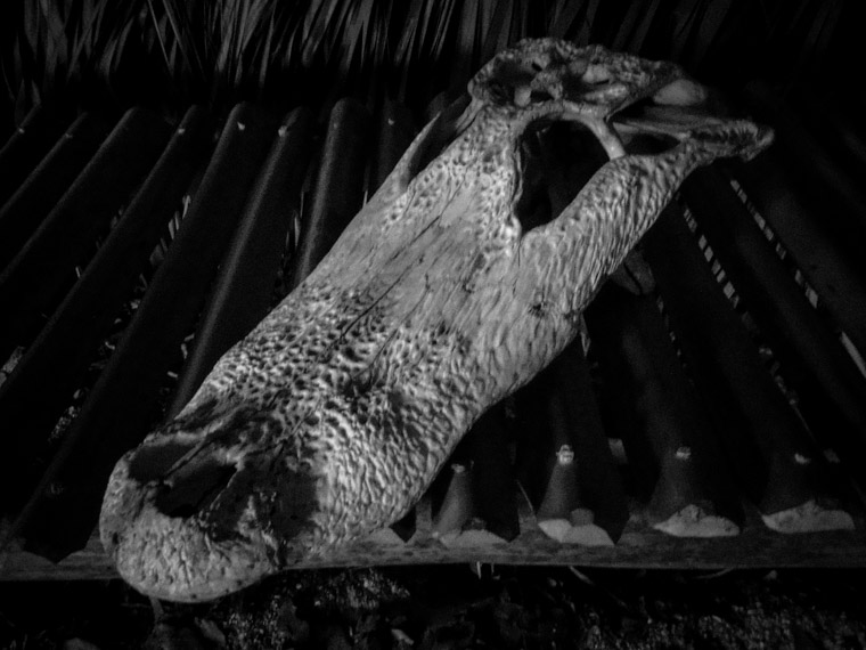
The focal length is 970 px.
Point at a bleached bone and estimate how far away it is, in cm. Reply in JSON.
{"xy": [406, 327], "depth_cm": 49.2}
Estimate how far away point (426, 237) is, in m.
0.536
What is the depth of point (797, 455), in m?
0.525
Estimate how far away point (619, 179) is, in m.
0.539
